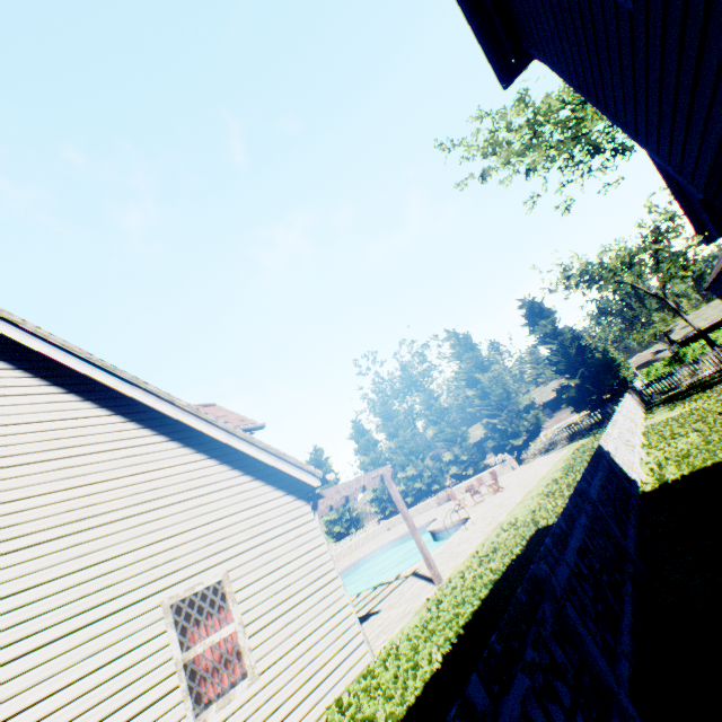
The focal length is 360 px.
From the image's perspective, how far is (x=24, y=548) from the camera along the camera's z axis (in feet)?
14.9

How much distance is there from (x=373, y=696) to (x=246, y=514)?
3.39 m

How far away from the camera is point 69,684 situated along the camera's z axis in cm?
415

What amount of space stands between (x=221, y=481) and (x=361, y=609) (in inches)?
278

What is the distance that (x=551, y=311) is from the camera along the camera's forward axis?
102ft

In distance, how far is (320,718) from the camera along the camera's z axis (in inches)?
220

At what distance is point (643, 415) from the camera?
19344 millimetres

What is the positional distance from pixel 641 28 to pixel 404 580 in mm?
13014

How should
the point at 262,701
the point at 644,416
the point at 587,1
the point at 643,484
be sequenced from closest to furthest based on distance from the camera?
the point at 587,1 < the point at 262,701 < the point at 643,484 < the point at 644,416

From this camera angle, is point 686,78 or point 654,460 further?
point 654,460

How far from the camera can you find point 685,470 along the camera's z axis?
7.87 meters

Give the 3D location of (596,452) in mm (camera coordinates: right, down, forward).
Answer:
(4734, 1850, 7266)

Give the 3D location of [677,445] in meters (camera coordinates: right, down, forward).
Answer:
(9.24, 2.46, 10.55)

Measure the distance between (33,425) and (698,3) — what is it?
8159 millimetres

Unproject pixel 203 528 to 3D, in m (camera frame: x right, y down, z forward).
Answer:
(-2.64, 2.81, 6.06)

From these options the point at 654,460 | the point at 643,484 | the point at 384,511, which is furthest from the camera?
the point at 384,511

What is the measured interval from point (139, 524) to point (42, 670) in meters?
1.76

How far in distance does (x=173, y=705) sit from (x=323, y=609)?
264cm

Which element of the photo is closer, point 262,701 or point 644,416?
point 262,701

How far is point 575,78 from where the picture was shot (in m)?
4.42

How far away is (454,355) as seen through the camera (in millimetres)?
34312

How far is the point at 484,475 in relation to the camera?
30188 mm

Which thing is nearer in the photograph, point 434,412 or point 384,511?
point 434,412
